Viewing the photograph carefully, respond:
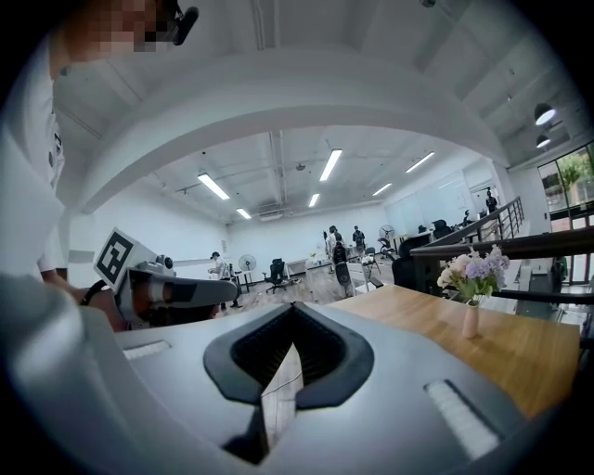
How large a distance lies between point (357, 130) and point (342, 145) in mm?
547

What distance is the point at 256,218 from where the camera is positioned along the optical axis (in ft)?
17.417

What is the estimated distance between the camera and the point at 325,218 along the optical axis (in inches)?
213.12

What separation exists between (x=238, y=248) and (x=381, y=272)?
499.2 cm

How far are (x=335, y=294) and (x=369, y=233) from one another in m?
3.489

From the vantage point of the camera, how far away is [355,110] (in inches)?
34.43

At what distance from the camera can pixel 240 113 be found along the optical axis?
2.505ft

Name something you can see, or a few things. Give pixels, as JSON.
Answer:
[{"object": "vase", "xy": [471, 322]}]

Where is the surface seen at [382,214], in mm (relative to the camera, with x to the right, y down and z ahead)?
(3770, -890, 5555)

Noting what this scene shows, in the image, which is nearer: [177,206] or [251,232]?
[177,206]

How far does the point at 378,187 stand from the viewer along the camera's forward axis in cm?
519.0

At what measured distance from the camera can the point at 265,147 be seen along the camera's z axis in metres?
2.665

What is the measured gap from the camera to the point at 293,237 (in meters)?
5.268

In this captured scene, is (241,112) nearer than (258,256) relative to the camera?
Yes

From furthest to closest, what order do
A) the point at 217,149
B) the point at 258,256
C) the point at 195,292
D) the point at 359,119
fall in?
the point at 258,256
the point at 217,149
the point at 359,119
the point at 195,292

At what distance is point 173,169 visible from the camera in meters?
2.237

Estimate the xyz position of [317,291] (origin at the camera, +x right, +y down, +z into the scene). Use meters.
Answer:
(0.558, 1.485, 3.509)

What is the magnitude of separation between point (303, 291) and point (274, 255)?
1.873 m
